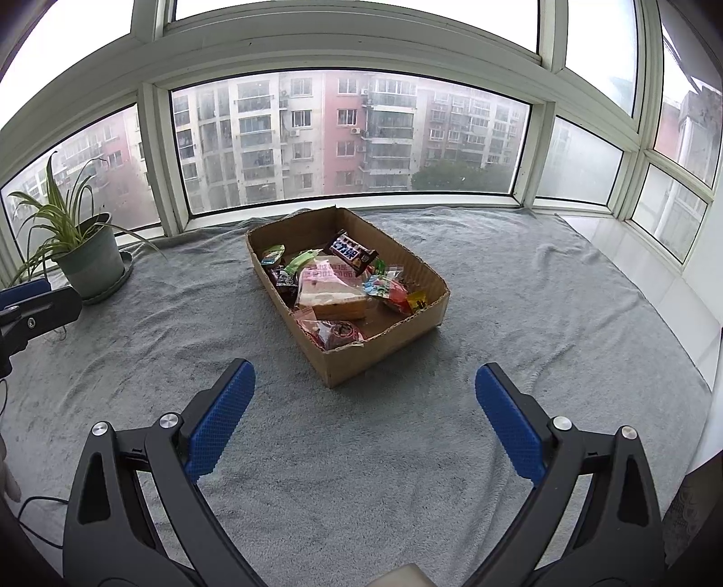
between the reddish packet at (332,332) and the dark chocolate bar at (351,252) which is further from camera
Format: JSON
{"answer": "dark chocolate bar"}
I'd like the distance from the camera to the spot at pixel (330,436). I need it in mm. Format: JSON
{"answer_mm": 230}
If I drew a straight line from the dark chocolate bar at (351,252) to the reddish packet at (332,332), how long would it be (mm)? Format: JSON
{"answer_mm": 112}
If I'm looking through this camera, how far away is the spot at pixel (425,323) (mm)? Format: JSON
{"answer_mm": 297}
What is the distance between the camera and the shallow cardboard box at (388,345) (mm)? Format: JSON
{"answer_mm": 274}
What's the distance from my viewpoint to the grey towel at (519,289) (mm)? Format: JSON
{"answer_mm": 408}
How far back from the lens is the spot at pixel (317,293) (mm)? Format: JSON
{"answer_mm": 319}
